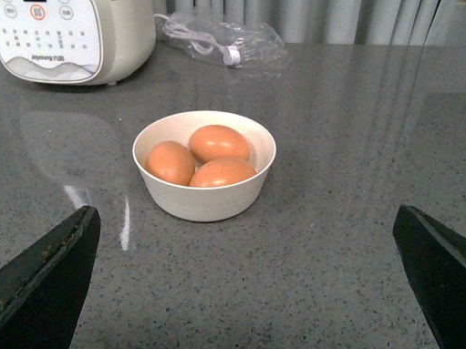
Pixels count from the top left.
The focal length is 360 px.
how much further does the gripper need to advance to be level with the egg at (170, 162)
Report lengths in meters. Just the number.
0.165
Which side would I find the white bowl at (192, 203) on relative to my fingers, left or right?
left
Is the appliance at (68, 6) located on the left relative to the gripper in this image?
yep
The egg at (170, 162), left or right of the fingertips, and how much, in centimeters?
left: 4.1
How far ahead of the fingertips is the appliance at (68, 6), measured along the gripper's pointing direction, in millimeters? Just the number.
376
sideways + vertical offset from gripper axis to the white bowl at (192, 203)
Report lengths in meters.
left: 0.021; down: 0.109
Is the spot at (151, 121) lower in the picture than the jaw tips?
nope
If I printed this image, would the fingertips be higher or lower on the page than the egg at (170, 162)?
lower
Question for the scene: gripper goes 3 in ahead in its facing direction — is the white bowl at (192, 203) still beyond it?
yep
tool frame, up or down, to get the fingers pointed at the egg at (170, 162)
down
